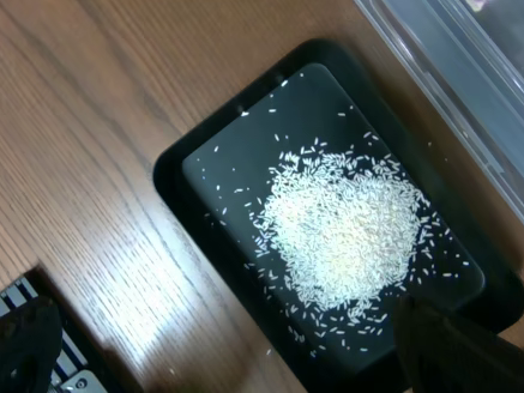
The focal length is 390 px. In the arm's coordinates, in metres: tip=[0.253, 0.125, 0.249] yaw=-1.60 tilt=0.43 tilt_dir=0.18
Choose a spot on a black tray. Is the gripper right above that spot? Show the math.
Black tray: pixel (312, 100)
Going straight down, the gripper lands at: (249, 203)
Gap right in the image ≈ 0.054 m
Gap up in the image ≈ 0.093 m
Image right, in the arm's axes = (cos(yaw), sin(yaw)) = (cos(-1.60), sin(-1.60)) = (-0.029, -1.000)
Image up, in the arm's axes = (-sin(yaw), cos(yaw)) = (1.000, -0.029)
Move = gap right × image right + gap up × image up = 0.054 × (-0.029, -1.000) + 0.093 × (1.000, -0.029) = (0.091, -0.057) m
Goal = tip + move = (0.253, 0.125) + (0.091, -0.057) = (0.344, 0.068) m
Distance to move = √(0.091² + (-0.057)²) = 0.107 m
Lined up (within 0.02 m)? 0.107 ≥ 0.02, so no
